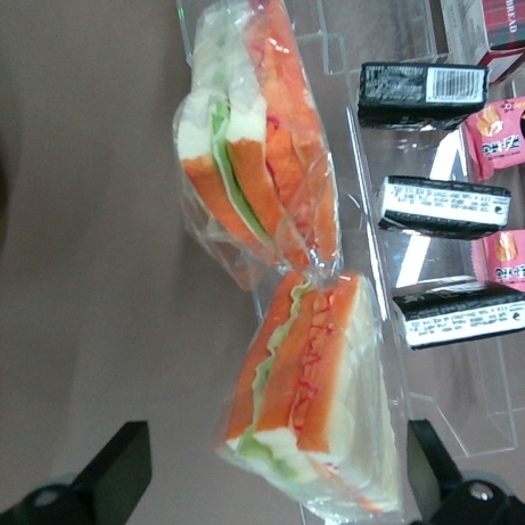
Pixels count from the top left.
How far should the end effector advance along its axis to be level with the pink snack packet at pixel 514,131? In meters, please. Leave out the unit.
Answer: 0.191
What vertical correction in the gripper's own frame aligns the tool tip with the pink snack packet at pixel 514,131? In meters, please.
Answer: 0.137 up
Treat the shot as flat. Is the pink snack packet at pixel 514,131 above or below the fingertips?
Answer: above
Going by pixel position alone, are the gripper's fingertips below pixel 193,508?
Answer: no
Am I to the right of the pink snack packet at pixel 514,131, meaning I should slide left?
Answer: no
